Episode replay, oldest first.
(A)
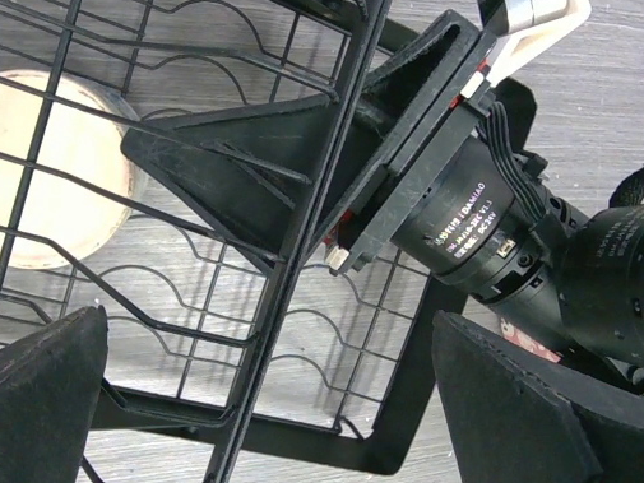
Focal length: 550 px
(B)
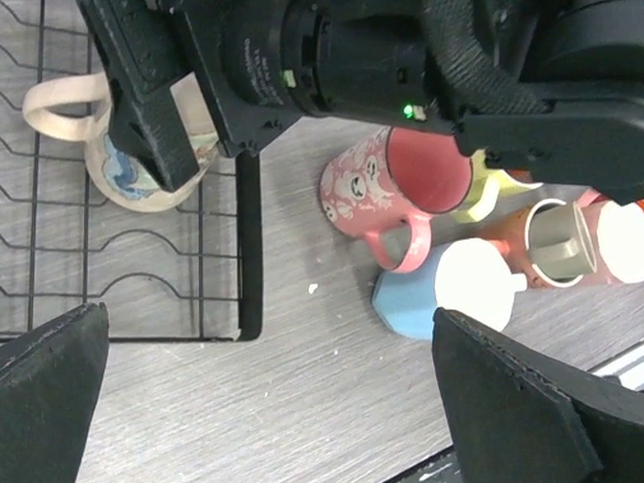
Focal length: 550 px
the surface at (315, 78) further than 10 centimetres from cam Yes
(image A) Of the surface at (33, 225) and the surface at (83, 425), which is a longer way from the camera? The surface at (33, 225)
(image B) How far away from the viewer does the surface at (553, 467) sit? 8.7 centimetres
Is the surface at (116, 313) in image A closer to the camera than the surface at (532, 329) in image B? Yes
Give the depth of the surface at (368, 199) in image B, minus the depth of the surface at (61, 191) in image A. 26.6 centimetres
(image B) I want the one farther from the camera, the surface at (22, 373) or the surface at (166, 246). The surface at (166, 246)
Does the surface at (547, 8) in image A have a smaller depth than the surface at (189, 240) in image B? Yes
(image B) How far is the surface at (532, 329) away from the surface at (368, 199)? 29.0 centimetres
